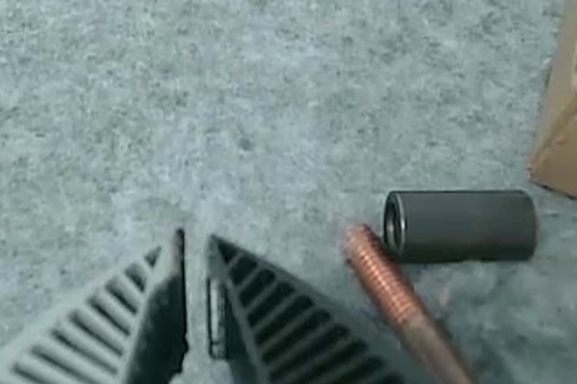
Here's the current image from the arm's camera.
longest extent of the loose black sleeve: 0.036 m
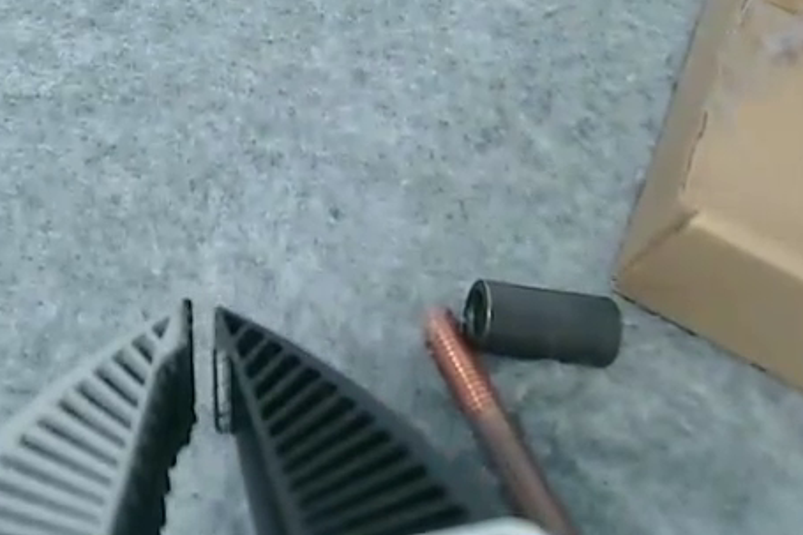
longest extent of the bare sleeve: 0.038 m
